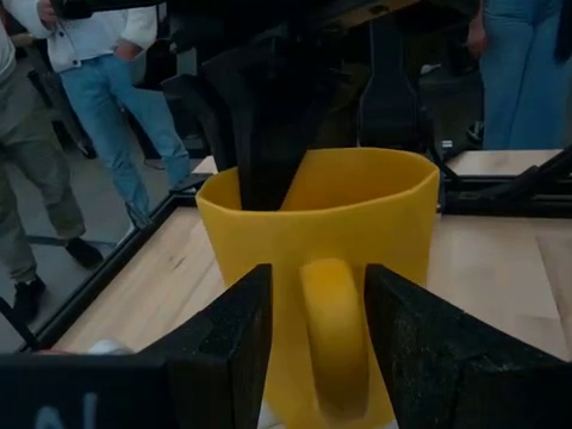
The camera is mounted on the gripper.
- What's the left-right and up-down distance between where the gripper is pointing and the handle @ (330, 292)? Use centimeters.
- Aligning the claw with the handle @ (330, 292) in the gripper's own frame takes 0.1 cm right and 0.0 cm down.
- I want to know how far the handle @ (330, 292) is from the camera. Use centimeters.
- From the viewpoint of this photo, the handle @ (330, 292) is 10.6 cm away.
